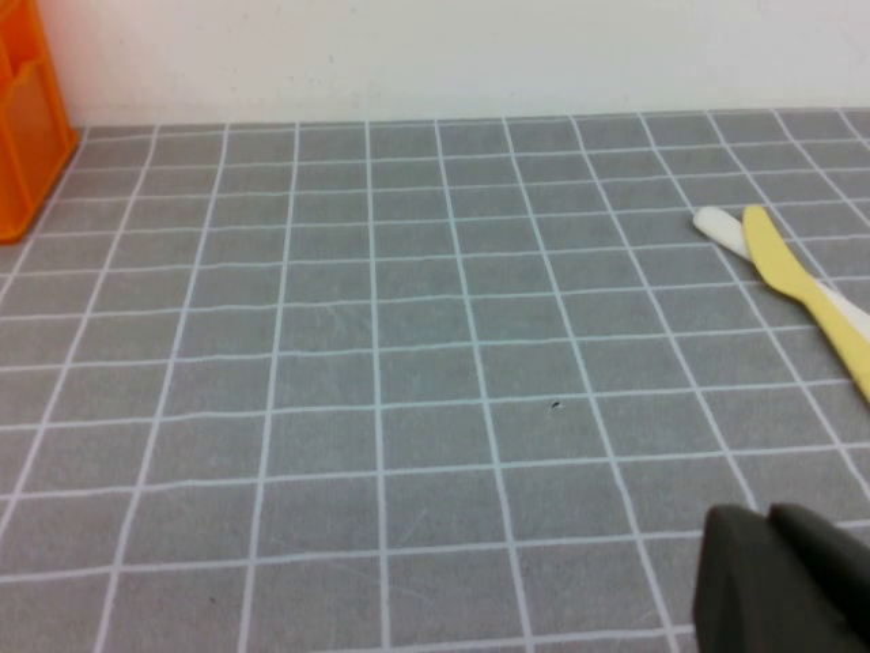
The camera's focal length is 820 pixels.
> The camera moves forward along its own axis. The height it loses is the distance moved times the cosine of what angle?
approx. 51 deg
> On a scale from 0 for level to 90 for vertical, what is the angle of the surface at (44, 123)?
approx. 88 deg
